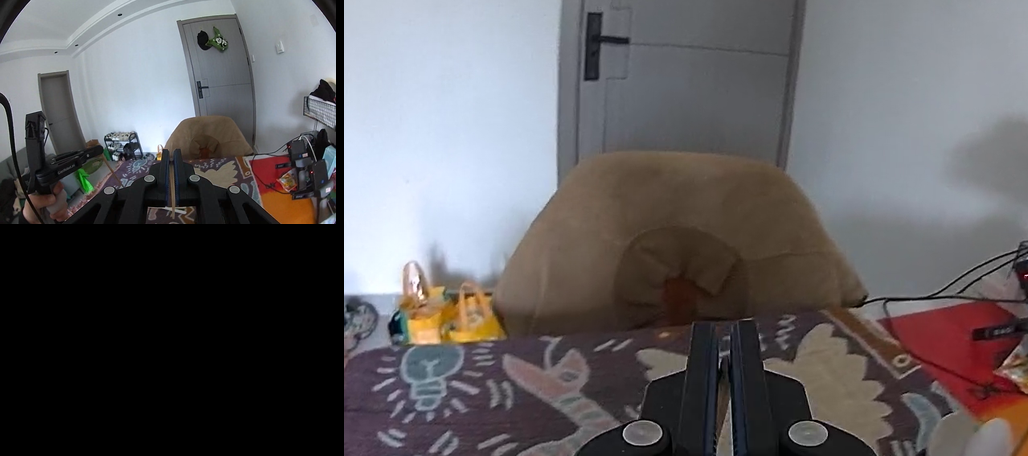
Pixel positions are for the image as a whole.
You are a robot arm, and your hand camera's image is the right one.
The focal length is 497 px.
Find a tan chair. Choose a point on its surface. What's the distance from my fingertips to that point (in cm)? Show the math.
Where the fingertips would meet: at (719, 335), depth ≈ 13.1 cm
Tan chair: at (677, 243), depth ≈ 77.3 cm
Ahead = object depth - fingertip depth = 77.3 - 13.1 = 64.2 cm
Right of the fingertips ≈ -6.7 cm
Down from the fingertips ≈ 2.3 cm
Distance = √(ahead² + right² + down²) = √(64.2² + (-6.7)² + 2.3²) = 64.6 cm
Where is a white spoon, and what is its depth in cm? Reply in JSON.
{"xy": [991, 445], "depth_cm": 26.3}
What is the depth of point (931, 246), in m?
1.195
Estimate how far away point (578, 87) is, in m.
1.594
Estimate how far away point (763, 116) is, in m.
1.876
